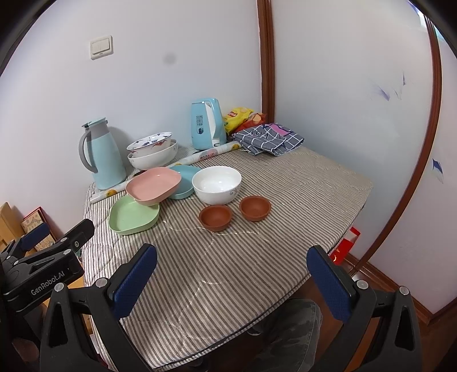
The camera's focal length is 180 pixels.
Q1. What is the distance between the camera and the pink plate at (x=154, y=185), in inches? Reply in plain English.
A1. Relative to the camera, the pink plate at (x=154, y=185) sits at a depth of 17.9 in.

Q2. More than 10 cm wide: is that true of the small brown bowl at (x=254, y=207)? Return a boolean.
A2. false

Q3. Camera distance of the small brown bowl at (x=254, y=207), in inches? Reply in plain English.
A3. In camera coordinates, the small brown bowl at (x=254, y=207) has a depth of 15.9 in.

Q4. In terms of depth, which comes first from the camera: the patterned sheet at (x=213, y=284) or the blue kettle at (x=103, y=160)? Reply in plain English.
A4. Depth-wise, of the patterned sheet at (x=213, y=284) and the blue kettle at (x=103, y=160), the nearer is the patterned sheet.

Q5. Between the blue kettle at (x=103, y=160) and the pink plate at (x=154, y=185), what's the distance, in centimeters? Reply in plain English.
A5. As the crow flies, the blue kettle at (x=103, y=160) to the pink plate at (x=154, y=185) is 22.0 cm.

